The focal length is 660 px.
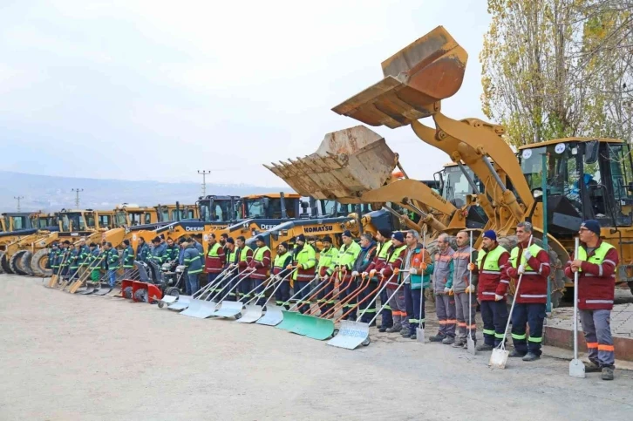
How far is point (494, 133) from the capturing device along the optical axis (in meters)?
10.9

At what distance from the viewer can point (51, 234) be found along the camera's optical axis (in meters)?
29.1

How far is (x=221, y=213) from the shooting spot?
23.5m

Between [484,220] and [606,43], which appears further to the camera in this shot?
[484,220]

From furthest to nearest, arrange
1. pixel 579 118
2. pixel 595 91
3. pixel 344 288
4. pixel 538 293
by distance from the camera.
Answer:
pixel 579 118, pixel 344 288, pixel 595 91, pixel 538 293

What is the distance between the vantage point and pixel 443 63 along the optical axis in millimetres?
9531

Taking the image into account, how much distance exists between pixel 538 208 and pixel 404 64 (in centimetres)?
381

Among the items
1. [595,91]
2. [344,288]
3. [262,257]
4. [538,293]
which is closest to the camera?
[538,293]

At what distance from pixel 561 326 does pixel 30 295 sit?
15625mm

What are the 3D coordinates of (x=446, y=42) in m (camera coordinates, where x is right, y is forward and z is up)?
(1.87, 9.49, 2.41)

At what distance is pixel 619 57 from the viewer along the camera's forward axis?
9766mm

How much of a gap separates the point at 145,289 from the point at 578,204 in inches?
418

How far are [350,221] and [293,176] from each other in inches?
200

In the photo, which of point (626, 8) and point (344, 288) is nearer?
point (626, 8)

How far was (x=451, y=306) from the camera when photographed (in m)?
9.96

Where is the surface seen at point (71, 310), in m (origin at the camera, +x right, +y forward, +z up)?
(-5.76, 15.53, -2.35)

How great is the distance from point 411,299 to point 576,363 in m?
3.54

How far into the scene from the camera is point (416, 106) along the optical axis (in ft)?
32.9

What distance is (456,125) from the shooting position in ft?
34.5

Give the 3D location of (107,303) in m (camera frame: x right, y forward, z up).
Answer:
(-5.30, 16.80, -2.37)

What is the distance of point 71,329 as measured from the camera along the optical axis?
1230 centimetres

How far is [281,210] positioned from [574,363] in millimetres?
14089

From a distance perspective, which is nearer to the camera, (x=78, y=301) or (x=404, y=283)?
(x=404, y=283)
